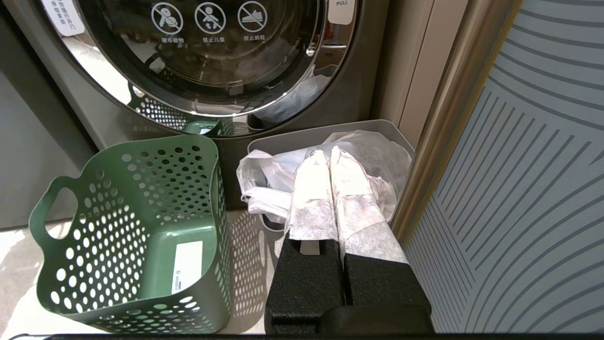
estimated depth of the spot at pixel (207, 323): 59.9 cm
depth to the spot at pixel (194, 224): 86.5 cm
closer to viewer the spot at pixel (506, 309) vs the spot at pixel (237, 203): The spot at pixel (506, 309)
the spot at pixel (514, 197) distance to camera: 27.5 cm
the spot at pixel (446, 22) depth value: 56.0 cm
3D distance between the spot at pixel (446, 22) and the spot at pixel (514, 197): 41.9 cm
